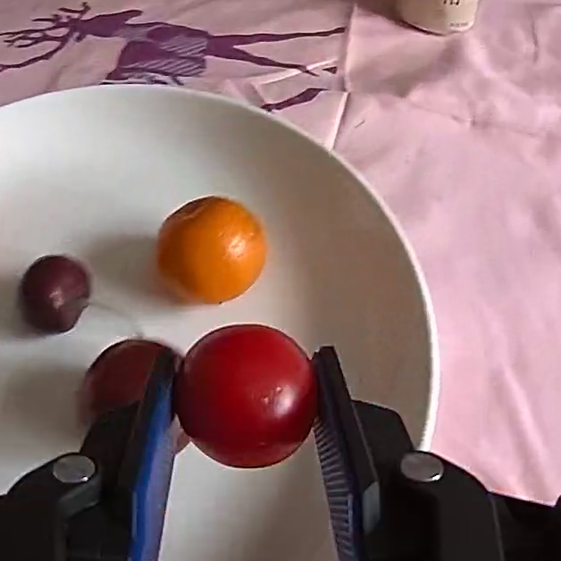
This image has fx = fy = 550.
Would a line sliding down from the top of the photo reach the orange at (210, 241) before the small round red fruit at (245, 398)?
yes
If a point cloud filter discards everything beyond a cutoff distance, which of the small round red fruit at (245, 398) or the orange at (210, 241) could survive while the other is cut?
the small round red fruit
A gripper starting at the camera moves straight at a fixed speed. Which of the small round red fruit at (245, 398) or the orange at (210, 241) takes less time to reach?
the small round red fruit
